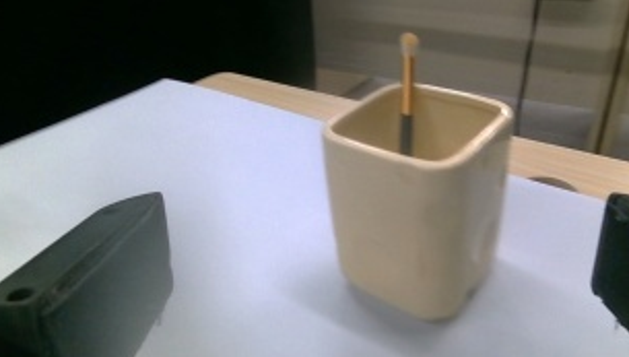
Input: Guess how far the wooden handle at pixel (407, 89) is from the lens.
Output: The distance between the lens and the wooden handle at pixel (407, 89) is 26.8 cm.
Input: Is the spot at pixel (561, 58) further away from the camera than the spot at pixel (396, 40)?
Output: No
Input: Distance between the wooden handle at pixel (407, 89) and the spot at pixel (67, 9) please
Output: Between the wooden handle at pixel (407, 89) and the spot at pixel (67, 9), the distance is 118.1 cm.
